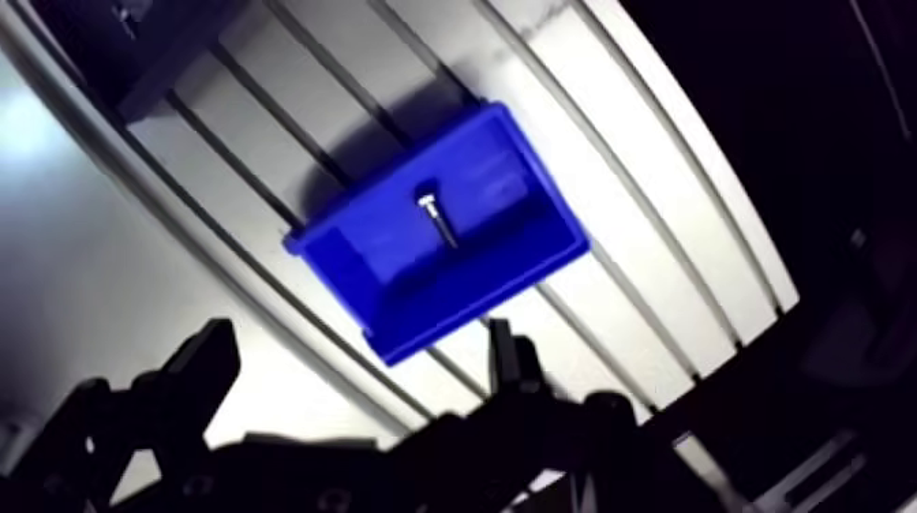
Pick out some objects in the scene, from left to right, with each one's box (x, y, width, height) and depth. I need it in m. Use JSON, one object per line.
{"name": "dark plastic bin", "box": [31, 0, 216, 123], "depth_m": 0.303}
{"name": "blue plastic bin", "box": [285, 104, 303, 260], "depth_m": 0.378}
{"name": "silver metal bolt", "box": [418, 194, 40, 54], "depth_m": 0.345}

